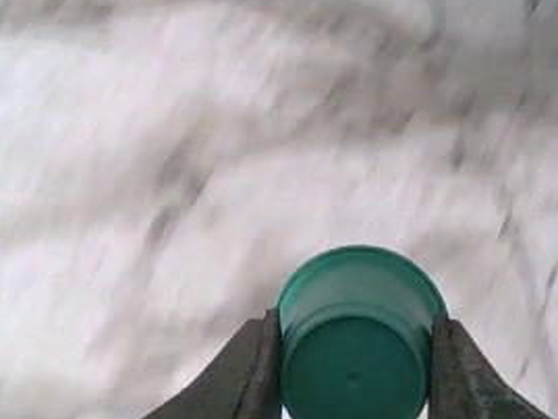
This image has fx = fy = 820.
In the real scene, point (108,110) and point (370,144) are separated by 85 mm, point to point.
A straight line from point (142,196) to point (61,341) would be 56 mm long.
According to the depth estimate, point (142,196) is 267 mm from the camera.
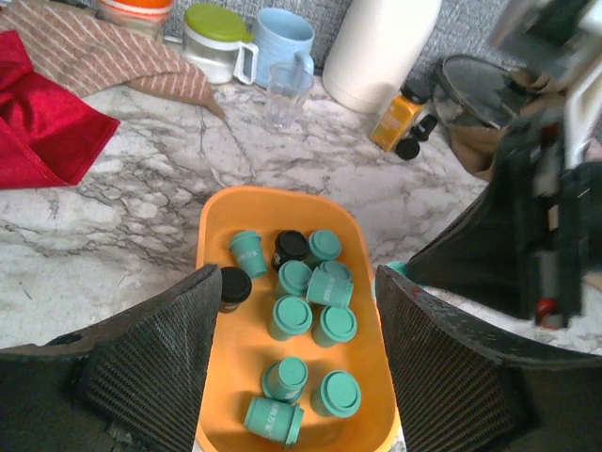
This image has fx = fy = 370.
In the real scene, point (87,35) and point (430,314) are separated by 519 mm, point to point.
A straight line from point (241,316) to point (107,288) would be 122 mm long.
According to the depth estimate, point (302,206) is 391 mm from the camera.
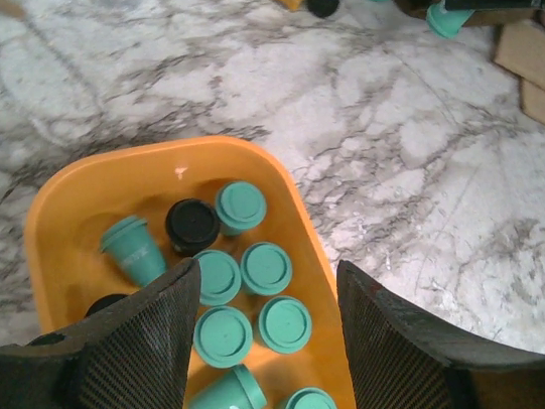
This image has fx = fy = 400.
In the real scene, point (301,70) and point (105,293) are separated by 283 mm, point to point.
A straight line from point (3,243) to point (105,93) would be 143 mm long.
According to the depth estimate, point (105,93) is 329 mm from the camera.
